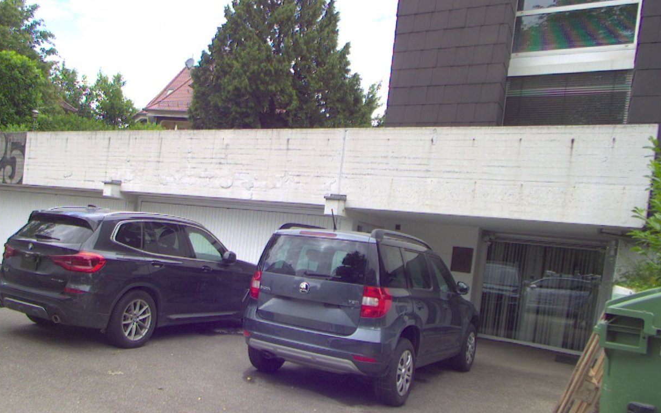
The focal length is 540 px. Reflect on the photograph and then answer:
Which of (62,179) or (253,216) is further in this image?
(62,179)

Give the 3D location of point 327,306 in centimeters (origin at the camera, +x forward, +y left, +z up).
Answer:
(522, 3, -93)

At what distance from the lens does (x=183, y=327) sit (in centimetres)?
796

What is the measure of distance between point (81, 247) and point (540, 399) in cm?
554

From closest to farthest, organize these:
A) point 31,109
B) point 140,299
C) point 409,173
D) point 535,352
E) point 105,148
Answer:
1. point 140,299
2. point 409,173
3. point 535,352
4. point 105,148
5. point 31,109

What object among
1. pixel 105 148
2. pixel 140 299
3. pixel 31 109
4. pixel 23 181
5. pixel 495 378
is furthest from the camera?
pixel 31 109

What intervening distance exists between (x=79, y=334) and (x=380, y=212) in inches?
205

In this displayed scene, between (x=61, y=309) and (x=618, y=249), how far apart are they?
25.6ft

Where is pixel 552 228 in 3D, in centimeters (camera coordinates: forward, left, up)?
(905, -344, -36)

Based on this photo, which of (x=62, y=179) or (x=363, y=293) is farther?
(x=62, y=179)

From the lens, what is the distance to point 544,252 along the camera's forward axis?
10.9 metres

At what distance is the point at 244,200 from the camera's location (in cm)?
1031

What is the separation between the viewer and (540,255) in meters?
10.9

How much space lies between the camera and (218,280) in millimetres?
7698

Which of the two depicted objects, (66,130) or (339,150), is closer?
(339,150)

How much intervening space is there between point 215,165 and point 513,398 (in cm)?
682

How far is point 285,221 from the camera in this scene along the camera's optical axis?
418 inches

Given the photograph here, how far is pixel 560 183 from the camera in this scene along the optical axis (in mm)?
8224

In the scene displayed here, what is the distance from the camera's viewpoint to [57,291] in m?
5.77

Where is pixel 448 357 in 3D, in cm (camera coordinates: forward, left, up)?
(712, -151, -189)

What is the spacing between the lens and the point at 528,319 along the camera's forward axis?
10.9 m

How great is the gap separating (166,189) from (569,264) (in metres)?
7.98

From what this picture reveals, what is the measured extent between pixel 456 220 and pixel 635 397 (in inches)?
262
